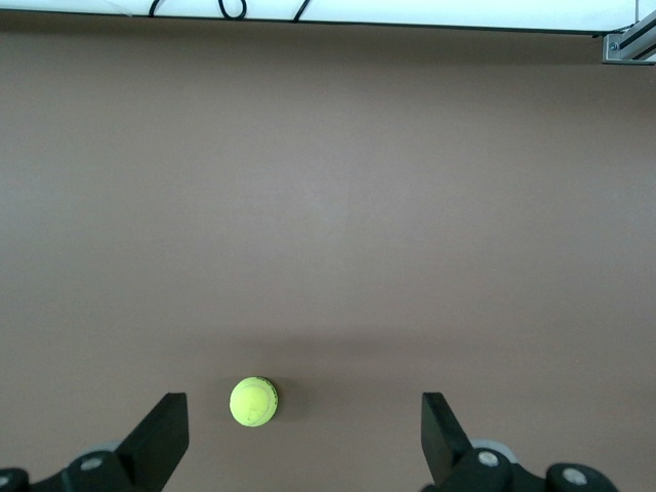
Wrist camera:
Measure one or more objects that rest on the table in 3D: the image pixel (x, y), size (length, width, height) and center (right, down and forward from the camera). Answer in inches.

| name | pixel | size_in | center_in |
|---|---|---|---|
| yellow tennis ball | [253, 402] | [2.4, 2.3, 2.0] | [-4.1, 8.6, 22.3] |

